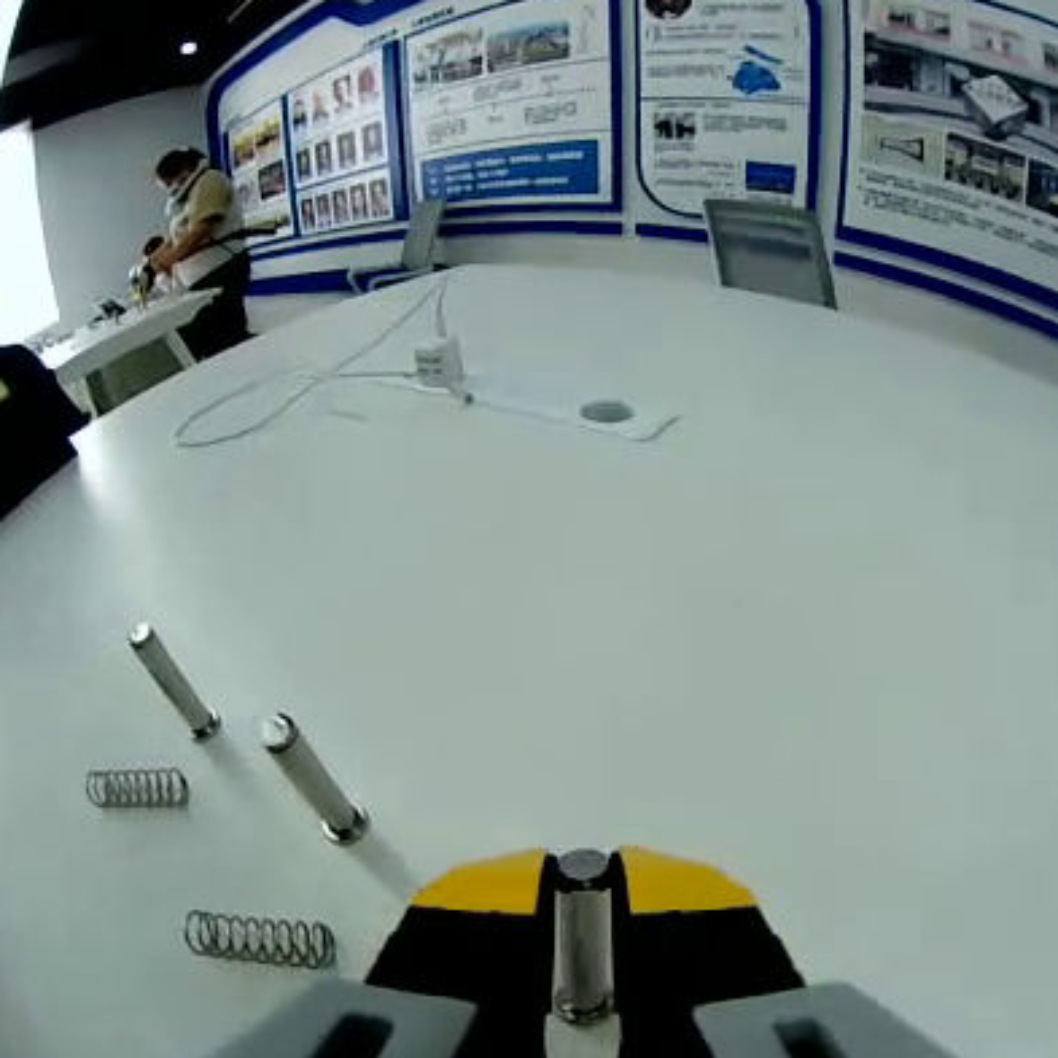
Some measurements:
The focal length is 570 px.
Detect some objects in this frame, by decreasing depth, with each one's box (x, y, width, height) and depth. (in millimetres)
grey office chair: [347, 199, 97, 94], 2158 mm
grey office chair: [703, 199, 134, 111], 1154 mm
white power adapter: [415, 337, 59, 67], 448 mm
metal coil spring: [86, 767, 102, 41], 169 mm
metal coil spring: [183, 910, 154, 59], 129 mm

